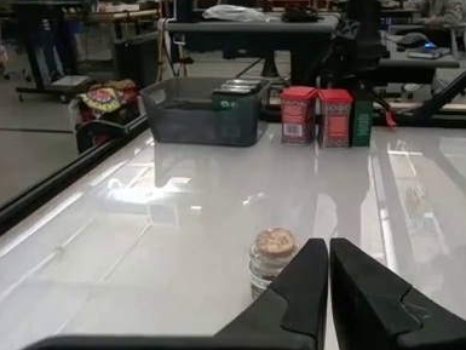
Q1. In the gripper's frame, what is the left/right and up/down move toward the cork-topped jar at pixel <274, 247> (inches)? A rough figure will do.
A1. left: 1 in, down: 3 in

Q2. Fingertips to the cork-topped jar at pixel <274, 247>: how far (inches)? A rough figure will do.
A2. 7 in

